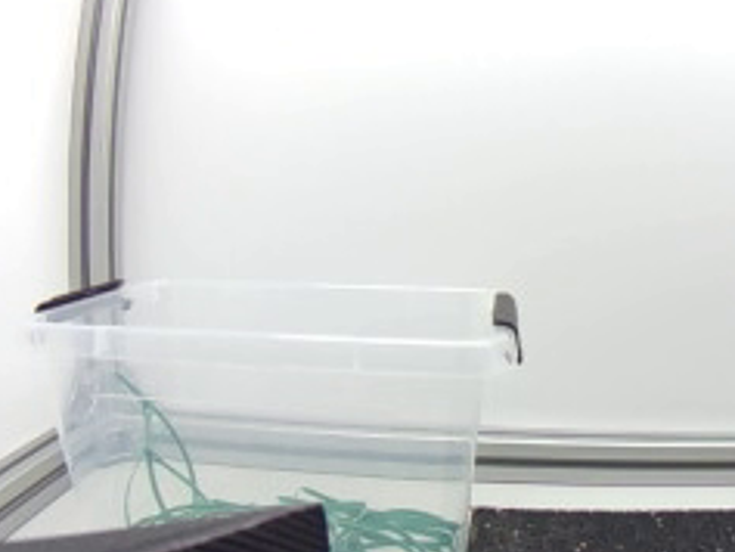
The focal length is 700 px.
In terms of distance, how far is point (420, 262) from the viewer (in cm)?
62.1

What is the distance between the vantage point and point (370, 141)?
618 mm

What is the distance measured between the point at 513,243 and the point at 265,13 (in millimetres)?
315

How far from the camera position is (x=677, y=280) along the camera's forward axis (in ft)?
1.890

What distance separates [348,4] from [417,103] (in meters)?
0.115

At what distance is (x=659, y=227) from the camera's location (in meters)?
0.575

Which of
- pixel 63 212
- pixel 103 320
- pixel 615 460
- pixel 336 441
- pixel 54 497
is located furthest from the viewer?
pixel 63 212

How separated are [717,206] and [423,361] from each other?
38.6cm

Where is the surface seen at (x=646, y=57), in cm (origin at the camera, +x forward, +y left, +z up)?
(56.1, -23.5, 19.7)

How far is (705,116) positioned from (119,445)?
526 mm

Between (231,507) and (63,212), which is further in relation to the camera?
(63,212)

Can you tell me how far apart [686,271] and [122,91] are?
1.833 ft

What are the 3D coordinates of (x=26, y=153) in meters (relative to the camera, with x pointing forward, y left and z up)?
(0.562, 0.305, 0.109)

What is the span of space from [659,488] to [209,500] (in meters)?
0.387

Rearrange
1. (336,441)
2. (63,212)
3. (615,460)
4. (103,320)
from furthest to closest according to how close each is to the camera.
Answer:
(63,212)
(615,460)
(103,320)
(336,441)

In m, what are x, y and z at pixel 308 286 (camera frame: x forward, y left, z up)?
(0.508, 0.043, -0.007)

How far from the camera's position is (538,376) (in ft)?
2.002

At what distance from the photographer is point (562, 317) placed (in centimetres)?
60.1

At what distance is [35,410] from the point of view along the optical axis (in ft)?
1.900

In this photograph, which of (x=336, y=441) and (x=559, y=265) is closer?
(x=336, y=441)

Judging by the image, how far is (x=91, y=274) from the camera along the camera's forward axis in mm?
637

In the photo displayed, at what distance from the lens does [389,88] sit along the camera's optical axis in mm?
610

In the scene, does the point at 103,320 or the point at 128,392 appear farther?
the point at 103,320
